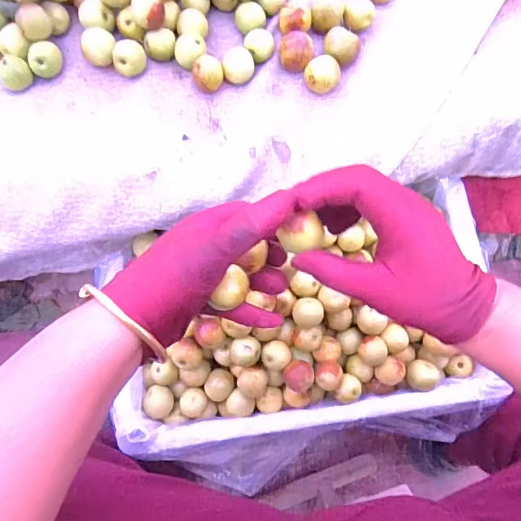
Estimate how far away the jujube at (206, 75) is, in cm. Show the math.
Endpoints: (207, 53), (207, 93)
Actual size: about 3.7 cm
Size in the image = 93 - 53 = 40 px
Focal length: about 420 px
Depth = focal length * actual size / size in the image = 420 * 3.7 / 40 = 38.9 cm
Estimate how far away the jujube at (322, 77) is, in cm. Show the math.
Endpoints: (322, 54), (322, 94)
Actual size: about 3.8 cm
Size in the image = 94 - 54 = 40 px
Depth = focal length * actual size / size in the image = 420 * 3.8 / 40 = 39.9 cm
